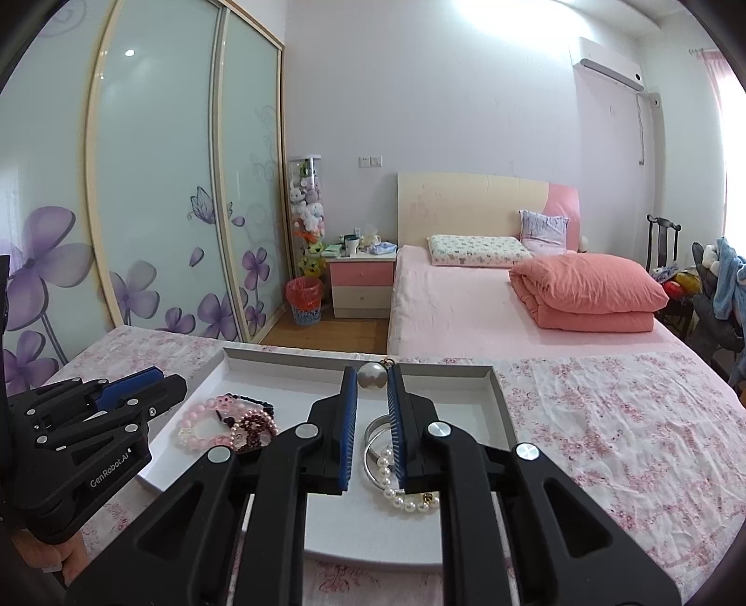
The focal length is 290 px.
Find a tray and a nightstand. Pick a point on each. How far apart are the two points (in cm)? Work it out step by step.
Tray: pixel (358, 526), depth ≈ 16.2 cm
Nightstand: pixel (363, 278), depth ≈ 193.9 cm
Difference across the image ≈ 32.6 cm
Depth difference = 193.9 - 16.2 = 177.7 cm
Straight-line distance = √(difference across the image² + depth difference²) = √(32.6² + 177.7²) = 180.7 cm
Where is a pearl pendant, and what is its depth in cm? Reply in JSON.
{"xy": [371, 375], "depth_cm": 11.9}
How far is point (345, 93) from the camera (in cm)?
176.1
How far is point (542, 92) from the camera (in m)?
1.52
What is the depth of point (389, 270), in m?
1.89
